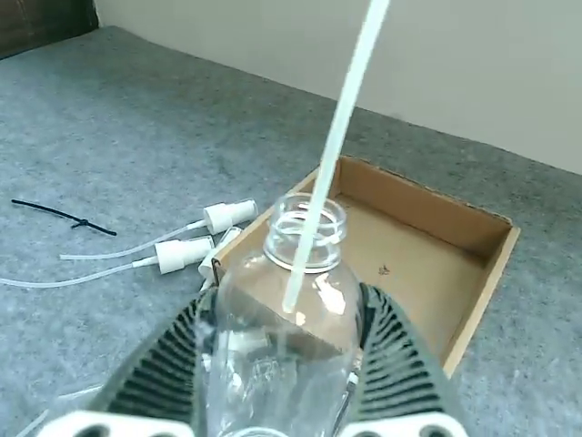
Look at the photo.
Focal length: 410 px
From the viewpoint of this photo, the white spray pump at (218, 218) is 32.4 cm away.
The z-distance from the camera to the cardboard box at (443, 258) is 32.0 cm.
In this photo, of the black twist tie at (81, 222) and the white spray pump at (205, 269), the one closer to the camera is the white spray pump.
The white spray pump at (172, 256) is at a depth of 29.6 cm.
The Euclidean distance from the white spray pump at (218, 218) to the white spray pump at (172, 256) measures 4.8 cm.
